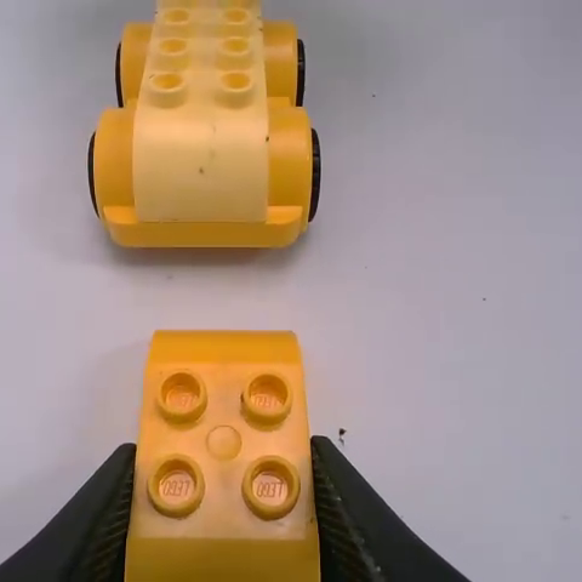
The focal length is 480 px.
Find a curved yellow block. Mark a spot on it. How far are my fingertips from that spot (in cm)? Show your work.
Where the fingertips would meet: at (223, 467), depth ≈ 9.5 cm
Curved yellow block: at (223, 443), depth ≈ 8.6 cm
Ahead = object depth − fingertip depth = 8.6 − 9.5 = -0.9 cm
Right of the fingertips ≈ 0.0 cm
Down from the fingertips ≈ -0.8 cm
Distance = √(ahead² + right² + down²) = √((-0.9)² + 0.0² + (-0.8)²) = 1.2 cm
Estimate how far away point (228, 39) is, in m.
0.124
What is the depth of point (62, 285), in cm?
13.2
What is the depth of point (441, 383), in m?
0.114
